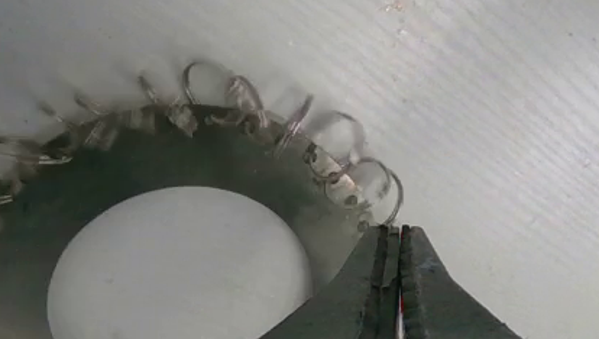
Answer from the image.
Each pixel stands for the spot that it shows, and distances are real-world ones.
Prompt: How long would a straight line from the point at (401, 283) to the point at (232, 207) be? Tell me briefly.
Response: The distance is about 12.3 centimetres.

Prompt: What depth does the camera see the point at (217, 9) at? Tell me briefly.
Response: The depth is 19.4 centimetres.

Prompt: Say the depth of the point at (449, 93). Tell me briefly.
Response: It's roughly 21.9 centimetres from the lens.

